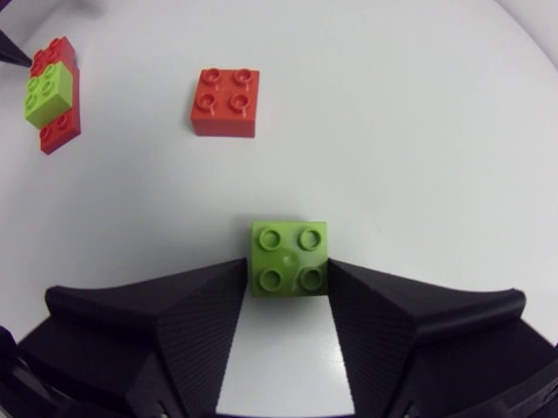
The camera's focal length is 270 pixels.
the single red brick at pixel (226, 99) z-depth	4.6 inches
the spot at pixel (390, 124) distance to camera	5.6 inches
3D distance between the single red brick at pixel (226, 99) and the green brick at pixel (290, 258)	3.1 inches
camera depth of the green brick at pixel (290, 258)	3.9 inches
camera-to-spot at pixel (446, 142) distance	5.7 inches
the spot at pixel (412, 88) observed depth	6.0 inches
estimated 3D distance, the spot at pixel (412, 88) to the spot at pixel (390, 124)	1.6 inches
the spot at pixel (167, 159) camera distance	5.0 inches
